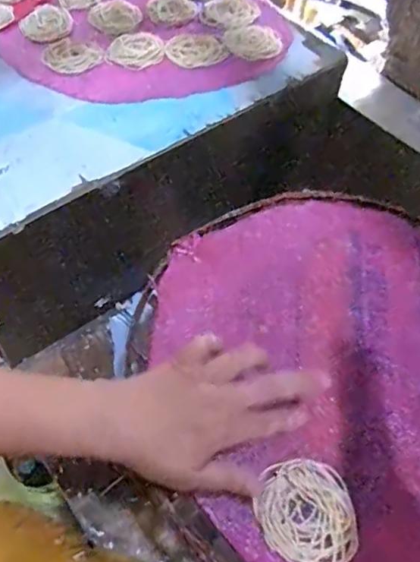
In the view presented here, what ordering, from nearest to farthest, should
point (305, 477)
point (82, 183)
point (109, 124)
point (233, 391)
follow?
point (233, 391)
point (305, 477)
point (82, 183)
point (109, 124)

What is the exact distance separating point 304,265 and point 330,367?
10.7 centimetres

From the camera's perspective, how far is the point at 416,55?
85.1 centimetres

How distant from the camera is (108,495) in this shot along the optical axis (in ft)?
1.93

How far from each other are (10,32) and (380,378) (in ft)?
1.98

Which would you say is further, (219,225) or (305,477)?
(219,225)

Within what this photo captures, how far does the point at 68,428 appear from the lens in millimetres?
360

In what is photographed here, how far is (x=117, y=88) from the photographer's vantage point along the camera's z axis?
615 mm

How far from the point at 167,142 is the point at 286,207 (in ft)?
0.47

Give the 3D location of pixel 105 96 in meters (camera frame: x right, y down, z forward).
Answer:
(-0.121, -0.213, 0.609)

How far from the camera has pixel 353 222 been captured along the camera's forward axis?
0.56 metres

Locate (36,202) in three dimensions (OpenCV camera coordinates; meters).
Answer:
(-0.168, -0.076, 0.509)

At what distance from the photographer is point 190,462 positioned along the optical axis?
361 mm

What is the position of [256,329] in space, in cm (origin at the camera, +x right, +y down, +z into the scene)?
(4.2, 4.4, 49.4)

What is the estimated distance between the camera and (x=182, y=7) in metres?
0.71

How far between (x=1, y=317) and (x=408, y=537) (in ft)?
1.43

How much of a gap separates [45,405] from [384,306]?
1.047 feet

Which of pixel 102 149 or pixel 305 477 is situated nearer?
pixel 305 477

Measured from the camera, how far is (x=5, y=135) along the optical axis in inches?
22.04

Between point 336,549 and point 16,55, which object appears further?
point 16,55

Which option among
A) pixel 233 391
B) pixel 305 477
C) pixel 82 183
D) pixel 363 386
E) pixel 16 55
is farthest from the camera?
pixel 16 55

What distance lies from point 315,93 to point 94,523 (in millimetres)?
546

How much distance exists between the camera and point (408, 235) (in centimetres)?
55.7
